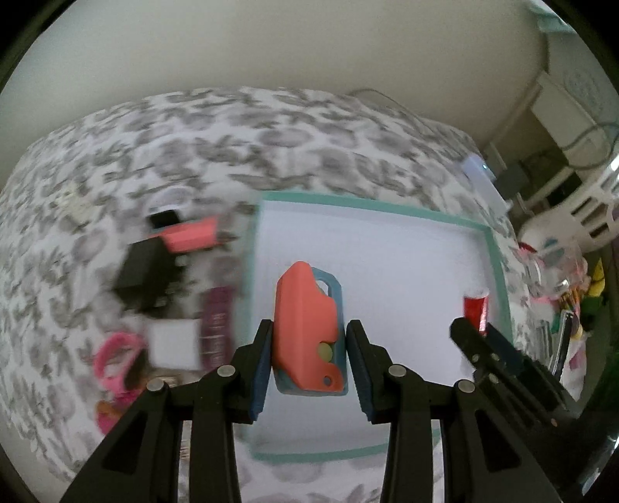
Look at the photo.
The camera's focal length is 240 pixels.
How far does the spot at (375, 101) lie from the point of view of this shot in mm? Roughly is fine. ~383mm
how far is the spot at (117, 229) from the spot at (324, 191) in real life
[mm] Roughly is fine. ~251mm
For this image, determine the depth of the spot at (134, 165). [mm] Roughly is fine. ~244mm
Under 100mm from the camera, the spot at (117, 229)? no
